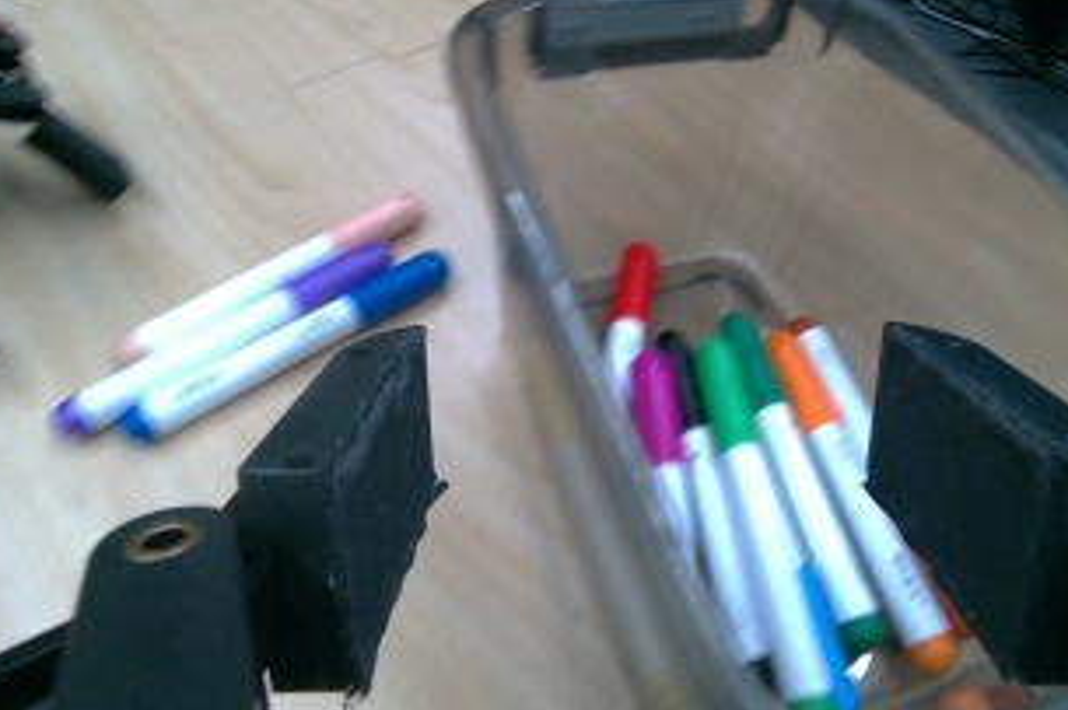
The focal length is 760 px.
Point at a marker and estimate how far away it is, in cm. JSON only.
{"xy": [411, 281], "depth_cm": 31.4}
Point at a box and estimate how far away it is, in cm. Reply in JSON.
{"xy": [733, 120], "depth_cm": 30.6}
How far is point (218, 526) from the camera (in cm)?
6.5
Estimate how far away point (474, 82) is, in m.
0.213
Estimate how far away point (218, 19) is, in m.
0.422
